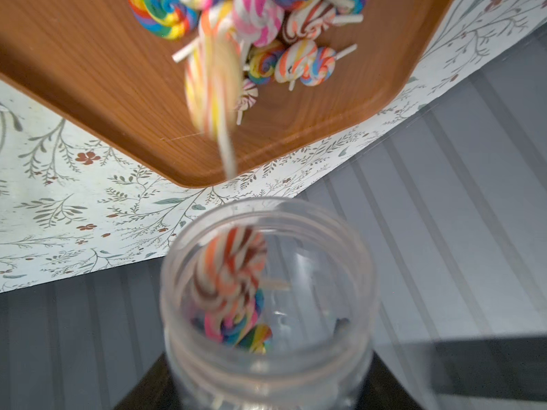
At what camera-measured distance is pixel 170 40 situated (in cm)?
10.6

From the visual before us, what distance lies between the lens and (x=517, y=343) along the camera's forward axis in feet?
0.843

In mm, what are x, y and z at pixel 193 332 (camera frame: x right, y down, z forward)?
(-29, 43, 83)

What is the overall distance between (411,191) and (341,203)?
10.5 centimetres

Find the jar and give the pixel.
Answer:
(270, 306)

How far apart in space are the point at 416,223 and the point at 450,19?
221mm

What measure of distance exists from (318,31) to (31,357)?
1.915ft

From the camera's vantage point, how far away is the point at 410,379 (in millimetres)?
333

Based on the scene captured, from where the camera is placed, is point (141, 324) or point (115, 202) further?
point (141, 324)

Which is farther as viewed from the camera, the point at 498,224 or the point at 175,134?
the point at 498,224

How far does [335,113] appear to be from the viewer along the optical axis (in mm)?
219

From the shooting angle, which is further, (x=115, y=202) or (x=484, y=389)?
(x=484, y=389)

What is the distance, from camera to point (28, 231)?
0.218 m

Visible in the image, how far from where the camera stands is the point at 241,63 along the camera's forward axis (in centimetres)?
11.9

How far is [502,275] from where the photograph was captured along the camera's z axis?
0.261m

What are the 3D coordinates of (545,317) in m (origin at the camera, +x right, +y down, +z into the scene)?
(0.279, 0.108, 0.242)

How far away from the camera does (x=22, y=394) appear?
0.356 m

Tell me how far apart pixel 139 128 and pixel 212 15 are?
8.5 cm
